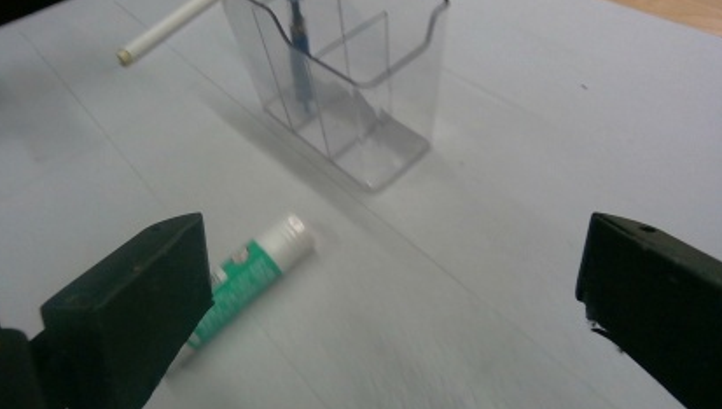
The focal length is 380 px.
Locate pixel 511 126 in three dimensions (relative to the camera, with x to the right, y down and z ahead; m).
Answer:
(0.105, -0.055, 0.266)

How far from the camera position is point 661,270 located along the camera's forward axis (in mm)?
70

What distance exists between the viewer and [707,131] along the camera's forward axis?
250 millimetres

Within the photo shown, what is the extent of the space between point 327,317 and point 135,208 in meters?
0.154

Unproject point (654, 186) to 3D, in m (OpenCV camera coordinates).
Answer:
(0.179, -0.011, 0.231)

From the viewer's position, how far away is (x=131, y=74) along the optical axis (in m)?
0.336

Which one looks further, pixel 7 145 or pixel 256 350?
pixel 7 145

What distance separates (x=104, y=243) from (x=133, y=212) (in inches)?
1.03

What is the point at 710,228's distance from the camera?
0.701 feet

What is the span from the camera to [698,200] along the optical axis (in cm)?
22.4

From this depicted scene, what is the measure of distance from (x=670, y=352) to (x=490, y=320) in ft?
0.426

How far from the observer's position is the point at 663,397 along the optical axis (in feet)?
0.563

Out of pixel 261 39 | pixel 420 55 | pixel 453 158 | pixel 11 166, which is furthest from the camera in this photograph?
pixel 11 166

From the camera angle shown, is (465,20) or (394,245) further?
(465,20)

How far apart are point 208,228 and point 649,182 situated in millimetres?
275

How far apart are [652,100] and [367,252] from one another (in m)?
0.232

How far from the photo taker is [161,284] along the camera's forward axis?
71 millimetres

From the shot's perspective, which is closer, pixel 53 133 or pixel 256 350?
pixel 256 350

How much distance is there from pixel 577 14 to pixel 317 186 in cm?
27.7

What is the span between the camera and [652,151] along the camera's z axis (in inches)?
9.65

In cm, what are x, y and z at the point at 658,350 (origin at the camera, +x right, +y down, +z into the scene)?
(5.6, 2.8, 7.2)

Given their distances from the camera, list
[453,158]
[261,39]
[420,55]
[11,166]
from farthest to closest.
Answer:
[11,166], [453,158], [261,39], [420,55]

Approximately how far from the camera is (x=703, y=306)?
6.3 cm
